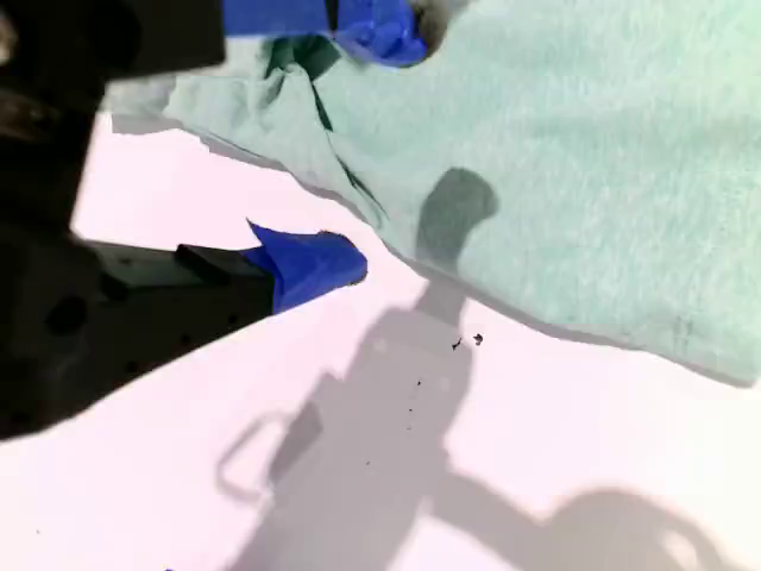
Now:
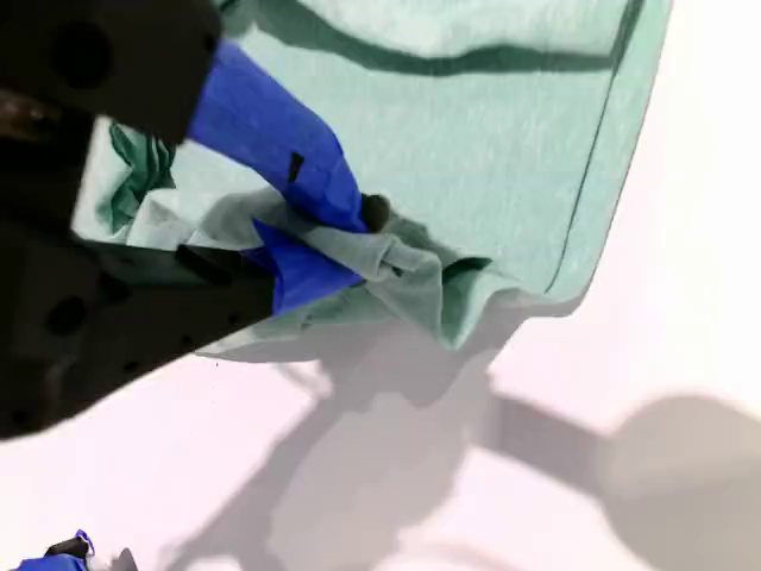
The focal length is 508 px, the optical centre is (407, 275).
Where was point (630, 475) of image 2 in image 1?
out of view
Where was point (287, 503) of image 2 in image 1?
out of view
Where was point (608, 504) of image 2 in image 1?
out of view
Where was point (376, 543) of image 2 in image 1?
out of view
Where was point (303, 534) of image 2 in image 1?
out of view
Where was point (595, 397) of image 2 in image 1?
out of view
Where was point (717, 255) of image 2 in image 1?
out of view
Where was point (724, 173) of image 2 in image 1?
out of view
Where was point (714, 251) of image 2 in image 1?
out of view
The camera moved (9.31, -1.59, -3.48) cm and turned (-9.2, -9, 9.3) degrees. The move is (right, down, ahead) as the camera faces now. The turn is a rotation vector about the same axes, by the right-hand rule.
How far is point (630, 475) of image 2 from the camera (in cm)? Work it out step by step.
Match in image 1: out of view, so can't triangulate
Estimated depth ≈ 10.6 cm
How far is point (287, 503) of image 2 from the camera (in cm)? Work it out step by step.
Match in image 1: out of view, so can't triangulate
Estimated depth ≈ 17.3 cm
